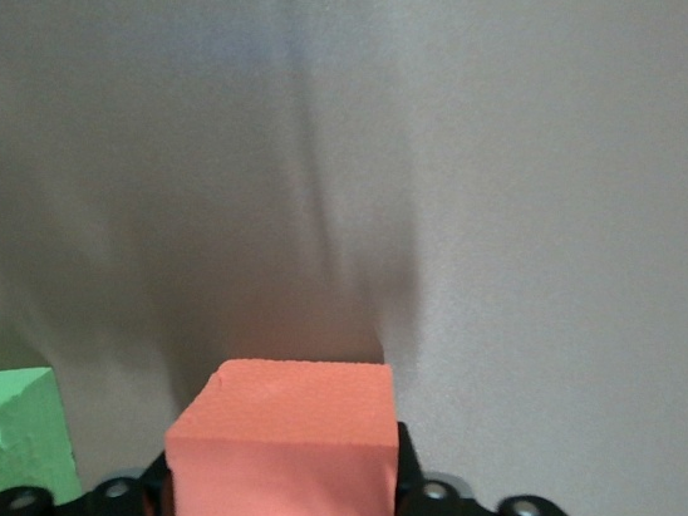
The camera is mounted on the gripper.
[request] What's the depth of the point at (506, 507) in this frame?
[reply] 106 mm
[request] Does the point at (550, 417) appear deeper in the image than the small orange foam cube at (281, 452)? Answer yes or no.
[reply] Yes
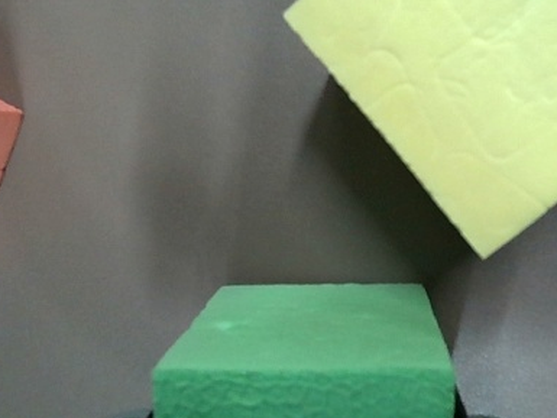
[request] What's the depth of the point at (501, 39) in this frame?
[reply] 95 mm
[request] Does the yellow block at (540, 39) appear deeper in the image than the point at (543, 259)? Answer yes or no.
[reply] No
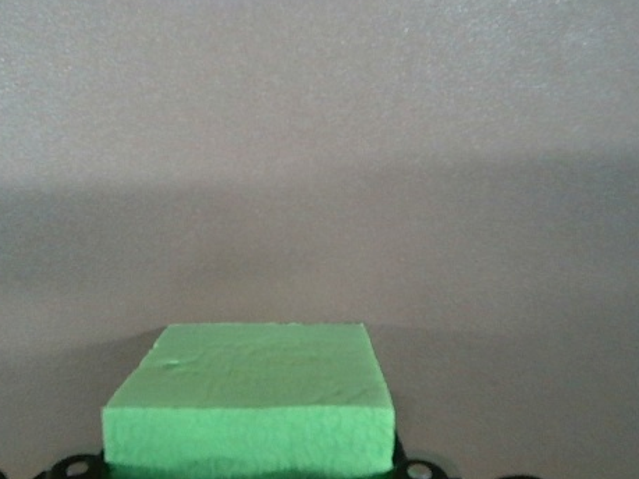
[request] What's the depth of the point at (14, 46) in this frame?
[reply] 144 mm
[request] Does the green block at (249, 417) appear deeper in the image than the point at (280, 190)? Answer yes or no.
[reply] No
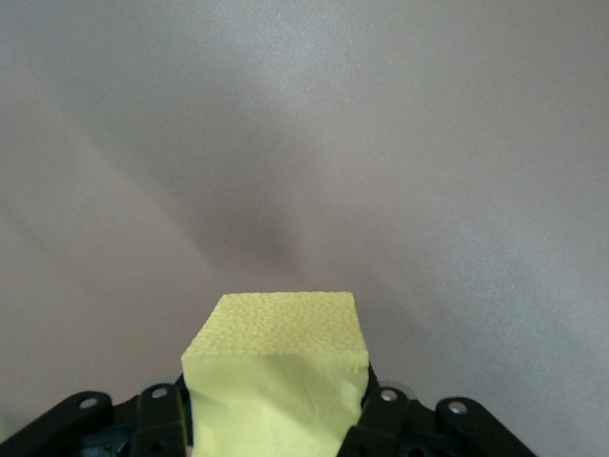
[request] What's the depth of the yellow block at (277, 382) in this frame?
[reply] 117 mm
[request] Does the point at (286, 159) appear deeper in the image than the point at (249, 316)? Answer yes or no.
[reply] Yes
